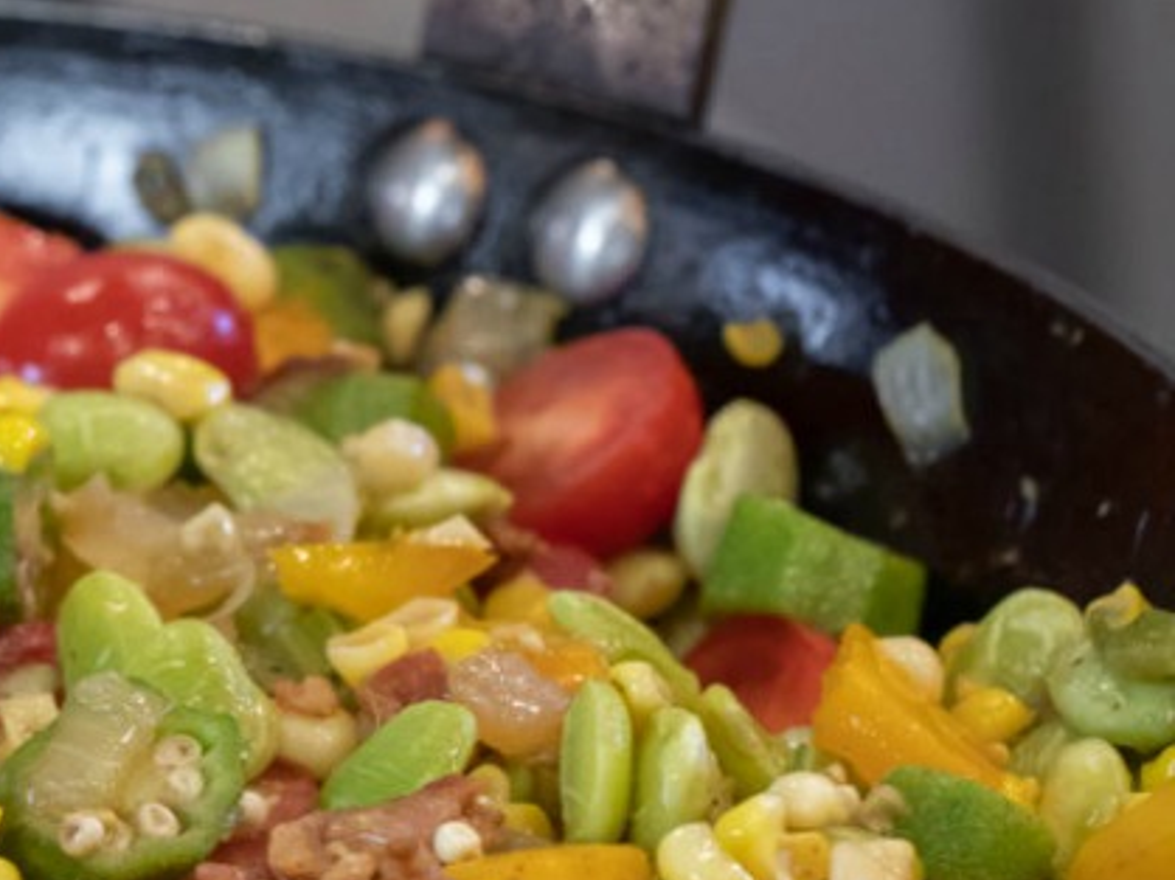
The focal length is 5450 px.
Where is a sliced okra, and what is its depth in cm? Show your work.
Location: (119, 791)
Endpoints: (4, 827), (240, 749)
Span in the image = √((240 - 4)² + (827 - 749)²) = 249 px
Real span ≈ 2.0 cm
Depth = focal length × real span / span in the image = 5450 × 2.0 / 249 = 43.8 cm
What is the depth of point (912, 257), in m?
0.481
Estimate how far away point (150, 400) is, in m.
0.488
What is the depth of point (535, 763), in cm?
44.7
